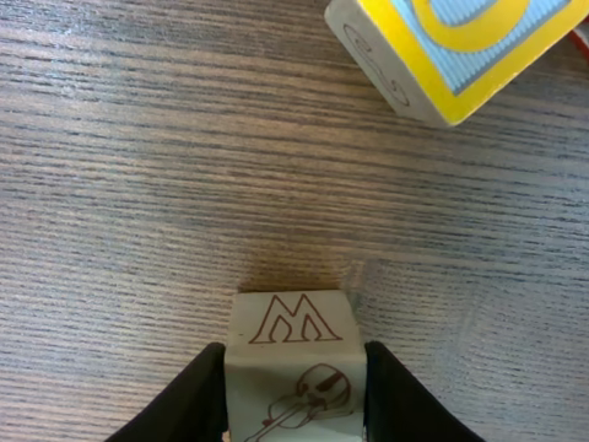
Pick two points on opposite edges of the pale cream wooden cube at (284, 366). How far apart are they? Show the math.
Actual span ≈ 2.9 cm
Endpoints: (225, 366), (365, 366)
Apparent span = 365 - 225 = 140 px
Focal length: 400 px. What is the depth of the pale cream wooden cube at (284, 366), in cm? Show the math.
Depth = focal length * actual span / apparent span = 400 * 2.9 / 140 = 8.3 cm
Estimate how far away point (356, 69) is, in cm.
9.5
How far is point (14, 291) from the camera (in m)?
0.109
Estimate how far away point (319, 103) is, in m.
0.097
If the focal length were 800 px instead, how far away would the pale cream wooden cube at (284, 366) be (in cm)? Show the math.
Depth = focal length * actual span / apparent span = 800 * 2.9 / 140 = 16.6 cm
